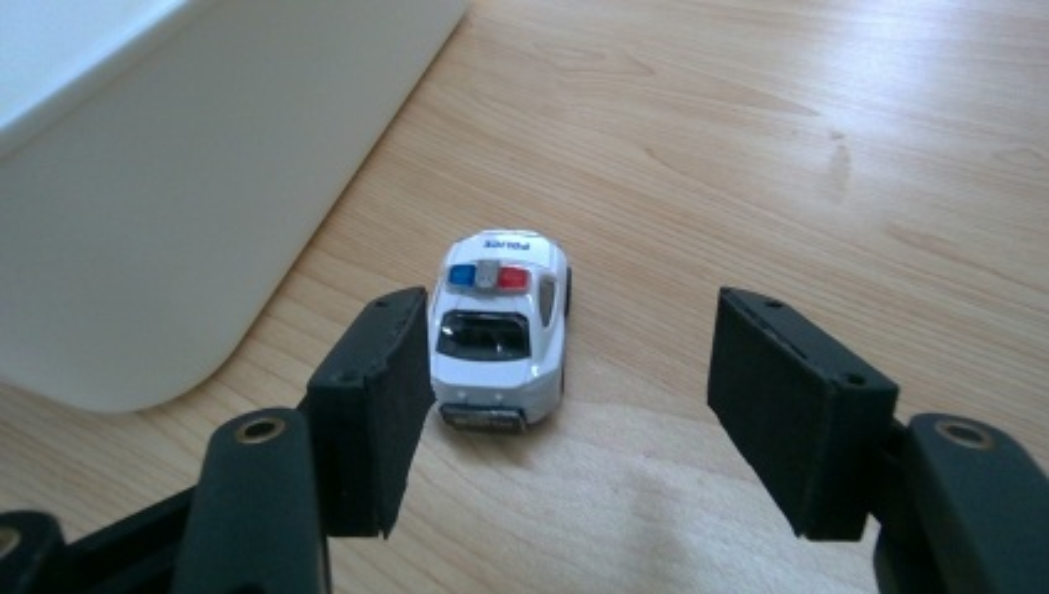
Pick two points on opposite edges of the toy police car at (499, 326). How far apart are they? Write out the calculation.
Physical size ≈ 5.7 cm
Edge pixels: (499, 231), (499, 429)
Size in the image = 429 - 231 = 198 px
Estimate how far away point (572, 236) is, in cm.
19.3
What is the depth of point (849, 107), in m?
0.22
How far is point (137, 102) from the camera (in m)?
0.12
